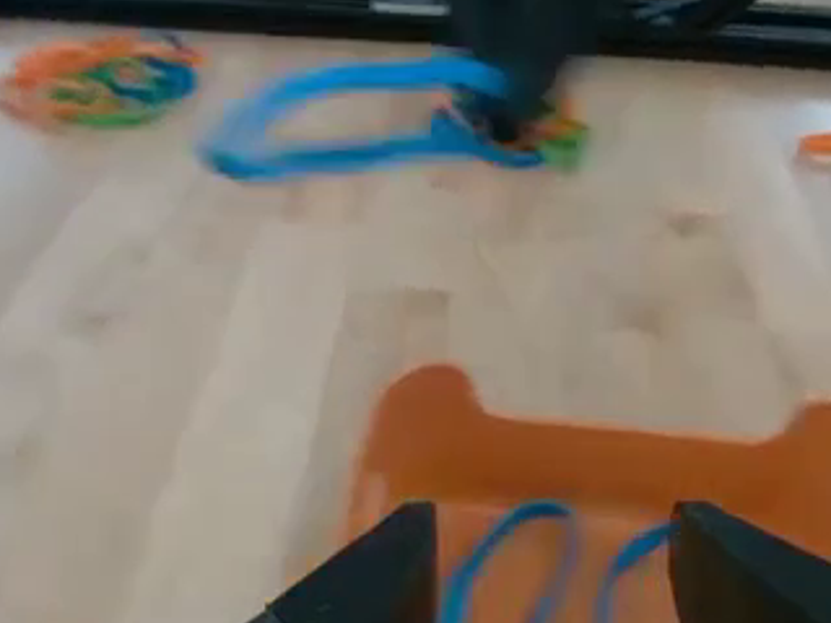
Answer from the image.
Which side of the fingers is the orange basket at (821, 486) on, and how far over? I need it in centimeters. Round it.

10 to the right

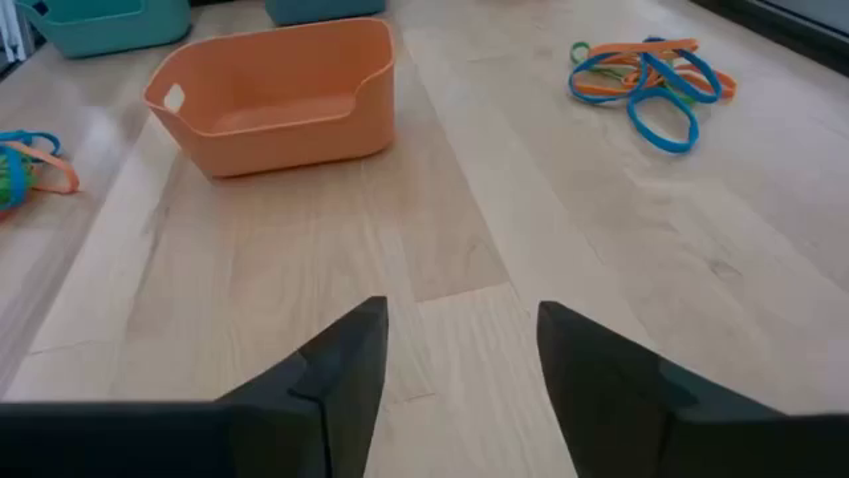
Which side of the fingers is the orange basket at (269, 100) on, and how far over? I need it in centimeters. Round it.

13 to the left

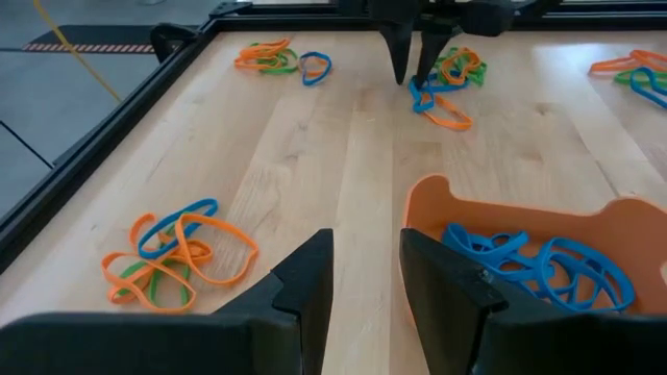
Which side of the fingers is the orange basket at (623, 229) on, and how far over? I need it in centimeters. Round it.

17 to the right

